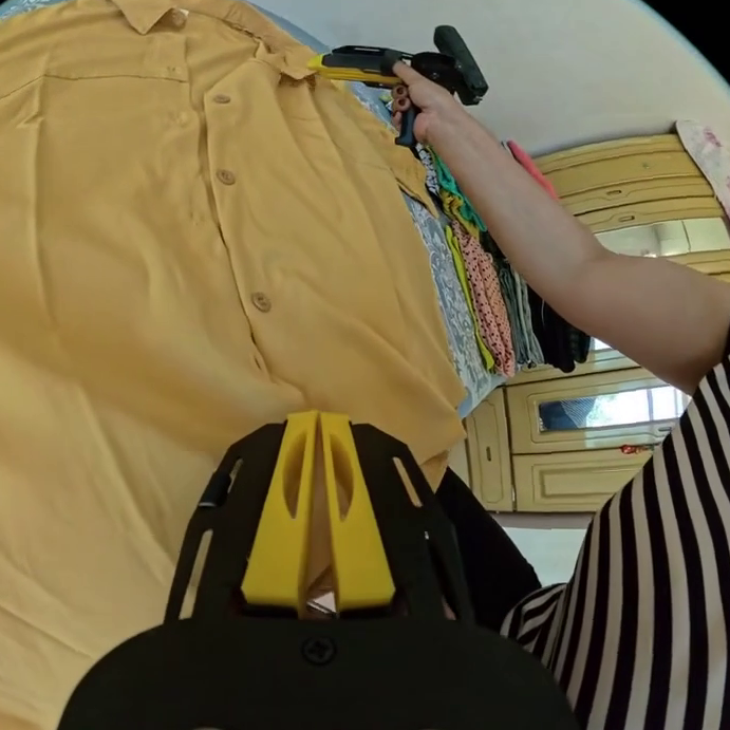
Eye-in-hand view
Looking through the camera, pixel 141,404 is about five inches away.
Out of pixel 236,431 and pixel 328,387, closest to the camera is pixel 236,431.
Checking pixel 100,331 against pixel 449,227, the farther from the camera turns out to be pixel 449,227.
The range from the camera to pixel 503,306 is thirty-seven inches.
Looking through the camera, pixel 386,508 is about three inches away.
